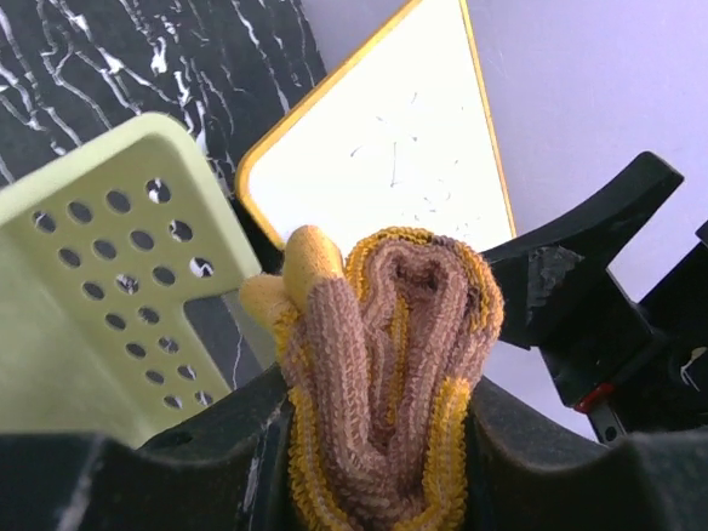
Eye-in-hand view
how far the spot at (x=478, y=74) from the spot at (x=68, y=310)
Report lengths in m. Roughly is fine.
About 0.32 m

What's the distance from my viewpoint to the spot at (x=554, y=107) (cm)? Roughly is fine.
About 54 cm

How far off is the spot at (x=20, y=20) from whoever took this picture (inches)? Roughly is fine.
About 8 in

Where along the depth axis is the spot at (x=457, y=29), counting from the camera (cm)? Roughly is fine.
About 36 cm

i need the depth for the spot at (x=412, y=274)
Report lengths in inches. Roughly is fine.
About 4 in

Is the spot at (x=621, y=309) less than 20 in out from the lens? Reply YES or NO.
YES

